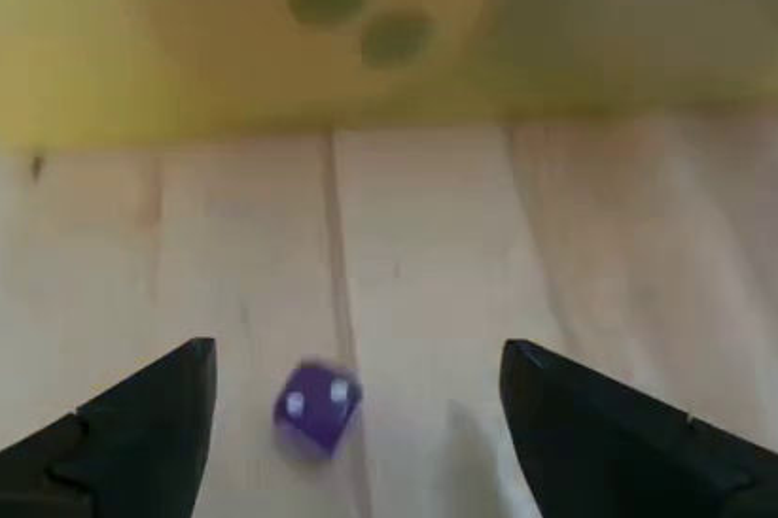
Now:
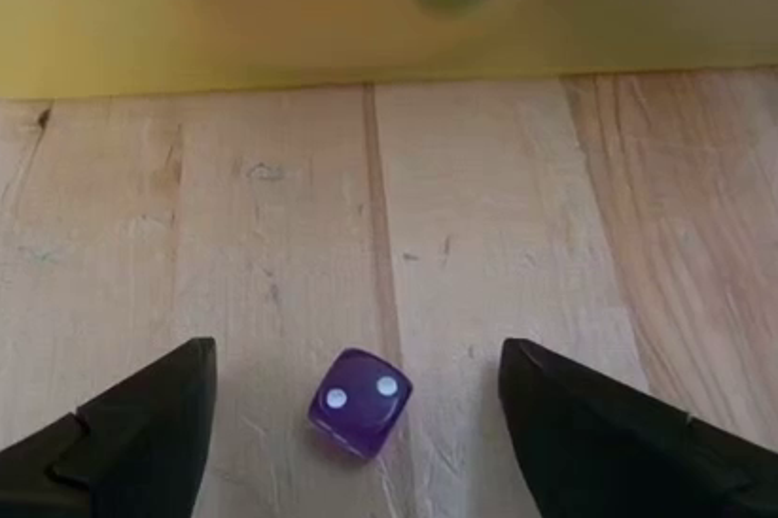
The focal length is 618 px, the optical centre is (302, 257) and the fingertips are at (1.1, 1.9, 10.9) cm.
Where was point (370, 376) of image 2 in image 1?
[325, 380]
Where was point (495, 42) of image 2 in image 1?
[434, 91]
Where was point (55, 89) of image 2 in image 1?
[49, 137]
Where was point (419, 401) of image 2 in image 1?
[373, 403]
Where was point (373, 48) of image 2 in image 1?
[328, 98]
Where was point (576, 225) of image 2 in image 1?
[511, 248]
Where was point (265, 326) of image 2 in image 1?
[236, 340]
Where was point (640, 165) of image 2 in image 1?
[567, 195]
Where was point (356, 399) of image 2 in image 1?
[314, 402]
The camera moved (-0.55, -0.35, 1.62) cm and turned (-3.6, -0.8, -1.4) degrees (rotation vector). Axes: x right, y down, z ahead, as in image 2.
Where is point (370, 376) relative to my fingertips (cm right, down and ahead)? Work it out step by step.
In image 1: (325, 380)
Lens distortion: small
With the camera's turn undone = (325, 380) rotated by (3.6, 0.8, 1.4) degrees = (331, 341)
Disparity in x = 331 − 370 = -39 px
Pixels from centre = 331 − 302 = 29 px
Depth = (focal length × move right − pixels from centre × move ahead) / disparity = (618 × (-0.55) − 29 × 1.62) / (-39) = (-339.9 − 46.98) / (-39) = -386.88 / (-39) = 9.9 cm
Right of the camera = (x − centre x) × depth / focal length = (370 − 302) × 9.9 / 618 = 1.1 cm
Down from the camera = (y − centre y) × depth / focal length = (376 − 257) × 9.9 / 618 = 1.9 cm
Offset = (right, down, depth) − fingertips = (1.1, 1.9, 9.9) − (1.1, 1.9, 10.9) = (0.0, 0.0, -1.0) cm
Is that point where the fingertips would close? yes
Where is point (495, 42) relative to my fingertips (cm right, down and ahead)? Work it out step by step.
In image 1: (434, 91)
Lens distortion: small
With the camera's turn undone = (434, 91) rotated by (3.6, 0.8, 1.4) degrees = (450, 51)
Disparity in x = 450 − 495 = -45 px
Pixels from centre = 450 − 302 = 148 px
Depth = (focal length × move right − pixels from centre × move ahead) / disparity = (618 × (-0.55) − 148 × 1.62) / (-45) = (-339.9 − 239.76) / (-45) = -579.66 / (-45) = 12.9 cm
Right of the camera = (x − centre x) × depth / focal length = (495 − 302) × 12.9 / 618 = 4.0 cm
Down from the camera = (y − centre y) × depth / focal length = (42 − 257) × 12.9 / 618 = -4.5 cm
Offset = (right, down, depth) − fingertips = (4.0, -4.5, 12.9) − (1.1, 1.9, 10.9) = (2.9, -6.4, 2.0) cm
Is that point where the fingertips would close? no
